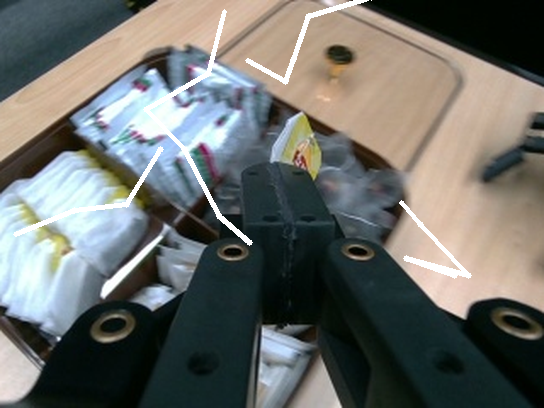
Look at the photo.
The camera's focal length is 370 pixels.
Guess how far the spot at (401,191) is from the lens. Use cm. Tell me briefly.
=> Close to 27.9 centimeters.
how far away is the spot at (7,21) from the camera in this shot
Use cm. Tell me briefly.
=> Roughly 134.4 centimeters.
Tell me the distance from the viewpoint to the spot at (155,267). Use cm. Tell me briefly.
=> About 25.5 centimeters.
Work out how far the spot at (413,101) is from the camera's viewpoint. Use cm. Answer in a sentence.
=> The depth is 42.2 centimeters.
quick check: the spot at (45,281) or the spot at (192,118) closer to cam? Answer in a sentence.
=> The spot at (45,281) sits closer.
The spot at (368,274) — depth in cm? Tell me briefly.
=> About 7.3 centimeters from the camera.
